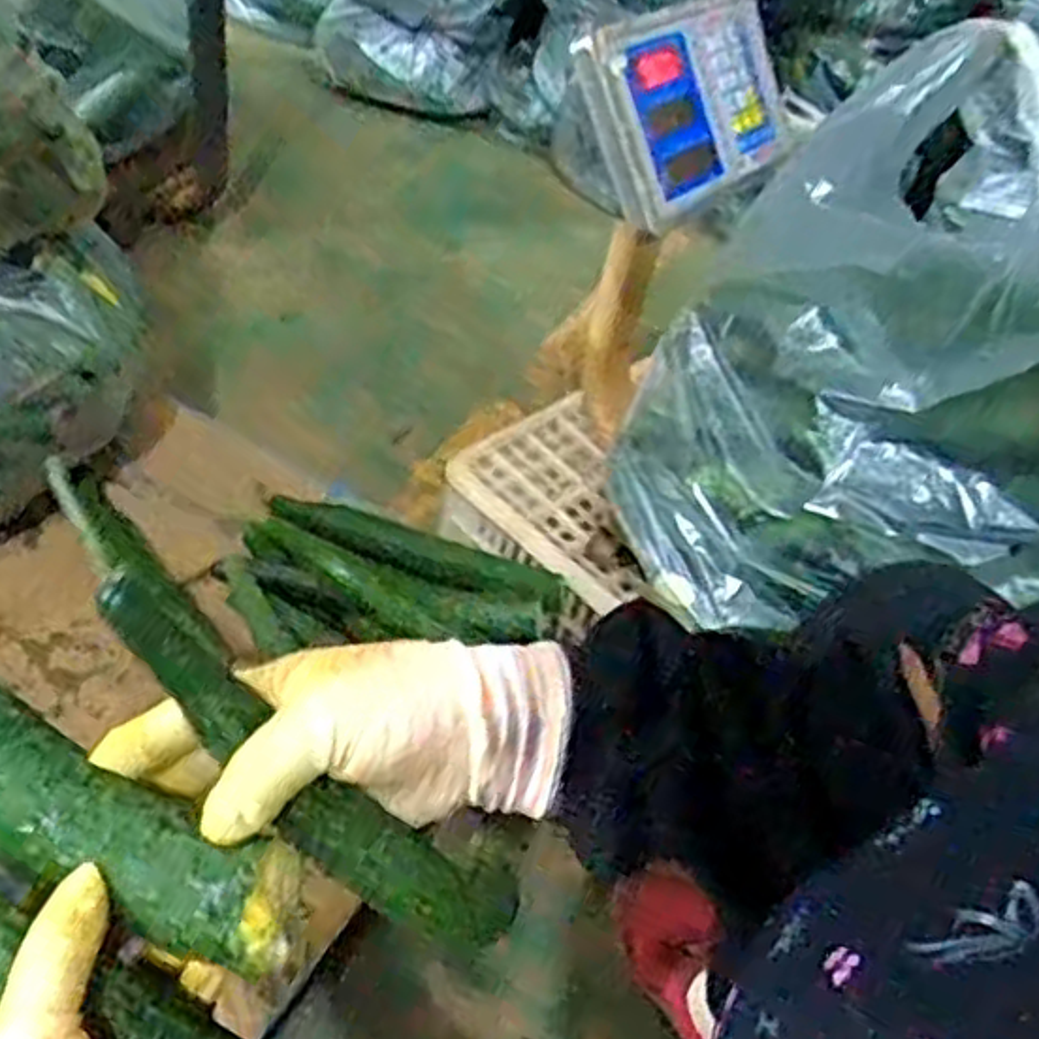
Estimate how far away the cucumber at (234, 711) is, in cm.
38.5
